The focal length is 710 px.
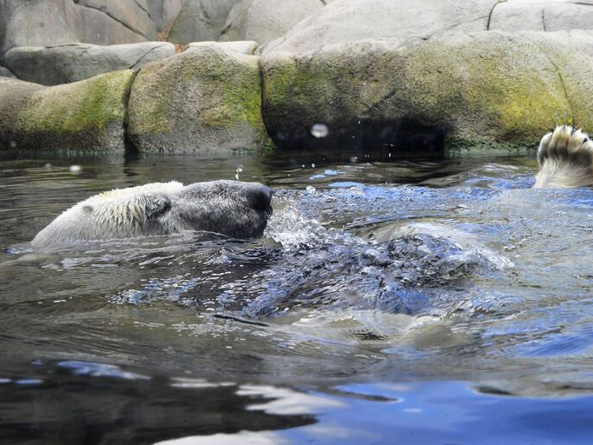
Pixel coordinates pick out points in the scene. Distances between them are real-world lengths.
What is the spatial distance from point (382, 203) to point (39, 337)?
9.74 feet

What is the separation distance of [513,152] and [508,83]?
0.82 metres

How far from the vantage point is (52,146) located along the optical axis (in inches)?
371

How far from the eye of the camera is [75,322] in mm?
2062

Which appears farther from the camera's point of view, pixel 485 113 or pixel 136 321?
pixel 485 113

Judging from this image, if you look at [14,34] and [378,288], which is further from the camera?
[14,34]

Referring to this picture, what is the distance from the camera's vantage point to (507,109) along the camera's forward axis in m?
7.97

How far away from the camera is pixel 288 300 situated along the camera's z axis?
232 centimetres

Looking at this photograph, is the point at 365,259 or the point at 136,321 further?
the point at 365,259

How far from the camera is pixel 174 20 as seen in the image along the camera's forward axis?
18.6 m

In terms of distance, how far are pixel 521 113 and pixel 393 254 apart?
5780mm

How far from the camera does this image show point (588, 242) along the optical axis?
2.95 m

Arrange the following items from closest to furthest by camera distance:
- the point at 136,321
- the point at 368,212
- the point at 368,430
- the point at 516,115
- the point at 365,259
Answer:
the point at 368,430 < the point at 136,321 < the point at 365,259 < the point at 368,212 < the point at 516,115

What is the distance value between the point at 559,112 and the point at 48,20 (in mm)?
11763

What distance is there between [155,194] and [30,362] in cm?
215

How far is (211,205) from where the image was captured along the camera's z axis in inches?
140

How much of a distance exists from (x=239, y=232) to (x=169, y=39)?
15.5 metres

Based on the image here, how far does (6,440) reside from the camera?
1062 mm

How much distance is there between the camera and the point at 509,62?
26.9 ft

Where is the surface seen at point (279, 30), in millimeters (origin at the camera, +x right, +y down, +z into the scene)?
(-381, -4202, 15481)

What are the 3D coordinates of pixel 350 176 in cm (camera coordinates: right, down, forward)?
(47, -41, 621)

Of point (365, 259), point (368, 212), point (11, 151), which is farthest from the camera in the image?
point (11, 151)

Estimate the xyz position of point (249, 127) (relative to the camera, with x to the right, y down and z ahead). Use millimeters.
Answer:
(-599, -1216, 9022)
